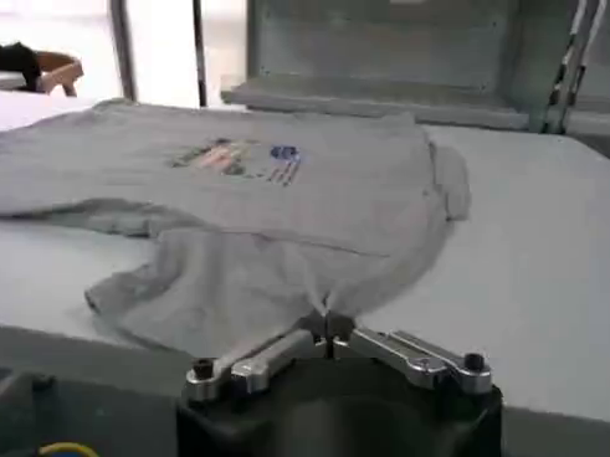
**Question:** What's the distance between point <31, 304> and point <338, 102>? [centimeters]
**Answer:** About 132.6 centimeters, straight-line.

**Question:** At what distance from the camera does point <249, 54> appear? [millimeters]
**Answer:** Somewhere near 1574 millimeters.

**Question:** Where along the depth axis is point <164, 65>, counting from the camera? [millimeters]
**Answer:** Looks like 1888 millimeters.

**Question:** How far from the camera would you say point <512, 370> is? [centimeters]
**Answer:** Close to 22.5 centimeters.

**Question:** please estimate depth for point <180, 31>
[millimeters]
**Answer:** 1813 millimeters from the camera.

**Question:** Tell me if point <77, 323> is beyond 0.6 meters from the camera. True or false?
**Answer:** False.

